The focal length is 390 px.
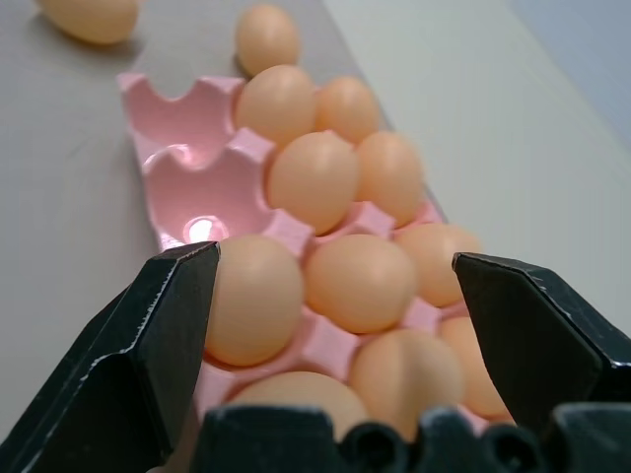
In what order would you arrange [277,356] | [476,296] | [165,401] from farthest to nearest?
[277,356] > [476,296] > [165,401]

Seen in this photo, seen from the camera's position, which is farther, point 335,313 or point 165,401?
point 335,313

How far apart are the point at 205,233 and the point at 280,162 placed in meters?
0.045

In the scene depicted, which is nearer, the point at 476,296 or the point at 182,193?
the point at 476,296

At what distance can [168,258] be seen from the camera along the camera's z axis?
0.076m

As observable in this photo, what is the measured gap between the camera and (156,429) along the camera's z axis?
0.208 feet

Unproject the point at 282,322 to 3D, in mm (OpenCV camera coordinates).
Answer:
(-9, 27, 120)

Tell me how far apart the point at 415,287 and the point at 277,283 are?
0.189 ft

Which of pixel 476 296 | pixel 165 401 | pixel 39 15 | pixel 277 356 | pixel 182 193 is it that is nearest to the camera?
pixel 165 401

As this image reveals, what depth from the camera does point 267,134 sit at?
0.184 m

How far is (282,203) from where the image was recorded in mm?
168

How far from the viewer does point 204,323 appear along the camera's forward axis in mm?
87

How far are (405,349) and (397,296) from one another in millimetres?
19

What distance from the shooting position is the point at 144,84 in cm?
16.2

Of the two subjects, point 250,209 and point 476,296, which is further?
point 250,209

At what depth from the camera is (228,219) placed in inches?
6.78

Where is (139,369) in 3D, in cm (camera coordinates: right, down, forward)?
(-2.6, 2.0, 5.8)

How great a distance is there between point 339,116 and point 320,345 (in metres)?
0.124

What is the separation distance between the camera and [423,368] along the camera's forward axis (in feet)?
0.439

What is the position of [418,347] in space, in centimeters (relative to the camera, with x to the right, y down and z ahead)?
(3.9, 4.0, 13.9)

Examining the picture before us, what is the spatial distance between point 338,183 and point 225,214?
5.1cm

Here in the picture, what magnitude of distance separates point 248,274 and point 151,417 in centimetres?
6.2

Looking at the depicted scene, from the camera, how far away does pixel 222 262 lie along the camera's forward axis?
0.408 ft
